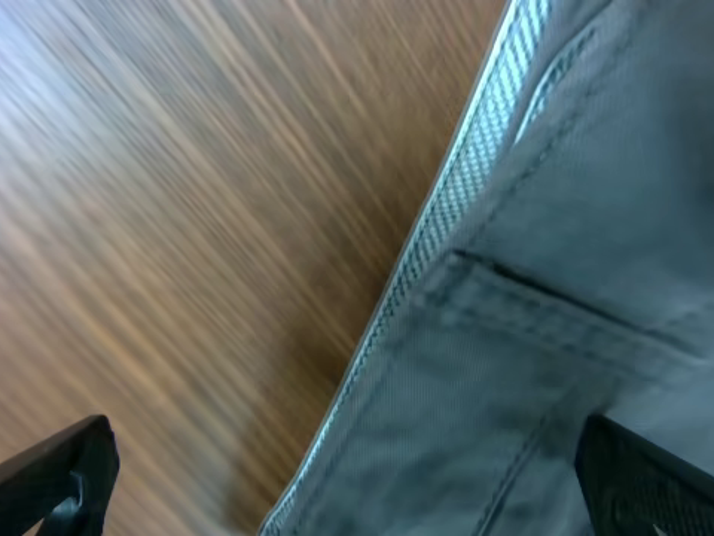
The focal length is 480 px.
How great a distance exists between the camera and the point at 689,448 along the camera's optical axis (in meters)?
0.136

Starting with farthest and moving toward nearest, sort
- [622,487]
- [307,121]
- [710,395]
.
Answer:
[710,395], [307,121], [622,487]

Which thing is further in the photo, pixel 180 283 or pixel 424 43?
pixel 180 283

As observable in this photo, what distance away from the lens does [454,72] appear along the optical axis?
0.099 m

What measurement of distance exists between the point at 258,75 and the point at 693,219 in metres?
0.102

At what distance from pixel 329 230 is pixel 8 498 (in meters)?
0.076

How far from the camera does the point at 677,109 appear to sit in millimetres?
100

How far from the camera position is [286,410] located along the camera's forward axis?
137 mm

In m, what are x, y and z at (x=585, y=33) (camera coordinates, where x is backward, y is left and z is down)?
(-0.095, -0.045, -0.046)

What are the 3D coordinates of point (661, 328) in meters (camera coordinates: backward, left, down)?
(-0.121, -0.076, 0.015)

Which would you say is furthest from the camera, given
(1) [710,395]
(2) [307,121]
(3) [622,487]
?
(1) [710,395]

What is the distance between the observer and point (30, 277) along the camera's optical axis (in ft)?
0.399

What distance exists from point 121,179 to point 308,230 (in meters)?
0.045

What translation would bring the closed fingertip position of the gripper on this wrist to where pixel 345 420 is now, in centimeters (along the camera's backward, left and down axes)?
(-4.3, 0.1, 1.0)

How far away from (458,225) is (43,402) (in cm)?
12.9

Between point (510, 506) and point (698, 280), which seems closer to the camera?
point (698, 280)

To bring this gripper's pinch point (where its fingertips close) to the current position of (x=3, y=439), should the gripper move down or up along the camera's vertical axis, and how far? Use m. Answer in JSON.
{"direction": "down", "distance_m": 0.019}

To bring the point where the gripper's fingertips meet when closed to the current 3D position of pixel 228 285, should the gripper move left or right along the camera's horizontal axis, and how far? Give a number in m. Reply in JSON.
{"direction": "left", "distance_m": 0.030}

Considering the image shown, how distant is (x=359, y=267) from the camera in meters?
0.118

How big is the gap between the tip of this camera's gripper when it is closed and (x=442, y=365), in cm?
4.2

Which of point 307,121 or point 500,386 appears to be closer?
point 307,121

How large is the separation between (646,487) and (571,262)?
0.053 metres

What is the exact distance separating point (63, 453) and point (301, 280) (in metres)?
0.061

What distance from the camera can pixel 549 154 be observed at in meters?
0.105

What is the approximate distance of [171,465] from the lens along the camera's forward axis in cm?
14.9

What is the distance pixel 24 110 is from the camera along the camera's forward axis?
10.4 cm

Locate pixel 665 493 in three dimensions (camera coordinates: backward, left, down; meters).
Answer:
(-0.070, -0.045, 0.033)
